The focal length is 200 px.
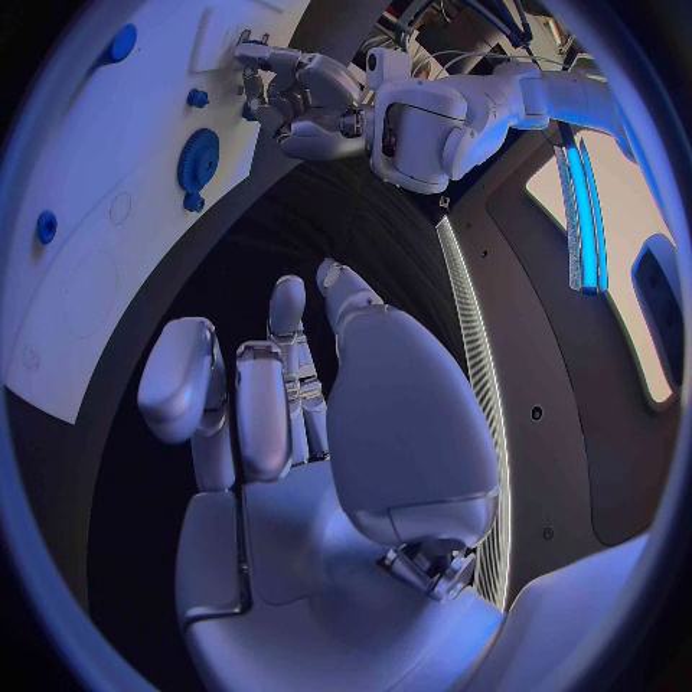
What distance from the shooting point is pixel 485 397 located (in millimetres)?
1192

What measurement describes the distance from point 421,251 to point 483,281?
687 millimetres

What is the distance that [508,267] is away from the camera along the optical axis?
4.441ft

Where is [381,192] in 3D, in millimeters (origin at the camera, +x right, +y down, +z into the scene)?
(409, -1225, 1682)

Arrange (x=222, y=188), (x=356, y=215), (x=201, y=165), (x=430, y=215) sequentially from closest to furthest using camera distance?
1. (x=201, y=165)
2. (x=222, y=188)
3. (x=356, y=215)
4. (x=430, y=215)

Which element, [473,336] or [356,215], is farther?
[473,336]

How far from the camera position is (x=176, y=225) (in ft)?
0.543

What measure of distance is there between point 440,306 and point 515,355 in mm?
686

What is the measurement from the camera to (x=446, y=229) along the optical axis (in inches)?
91.40

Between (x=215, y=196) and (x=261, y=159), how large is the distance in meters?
0.153

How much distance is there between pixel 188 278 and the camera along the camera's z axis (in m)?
0.268

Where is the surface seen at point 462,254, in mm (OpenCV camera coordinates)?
(1457, -880, 1962)

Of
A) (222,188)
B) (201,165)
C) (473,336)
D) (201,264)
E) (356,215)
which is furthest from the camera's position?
(473,336)

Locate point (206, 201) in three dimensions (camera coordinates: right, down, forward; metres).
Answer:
(-0.187, -0.163, 0.206)

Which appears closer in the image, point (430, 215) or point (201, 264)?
point (201, 264)

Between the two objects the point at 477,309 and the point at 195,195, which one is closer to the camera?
the point at 195,195

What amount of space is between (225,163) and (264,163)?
6.82 inches

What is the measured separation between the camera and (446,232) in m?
2.306

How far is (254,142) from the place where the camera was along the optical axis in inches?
9.06

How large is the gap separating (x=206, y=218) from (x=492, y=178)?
3.182 metres

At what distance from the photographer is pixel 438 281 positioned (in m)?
1.650

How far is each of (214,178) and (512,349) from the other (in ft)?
5.795

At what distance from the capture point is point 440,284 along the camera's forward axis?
5.407ft
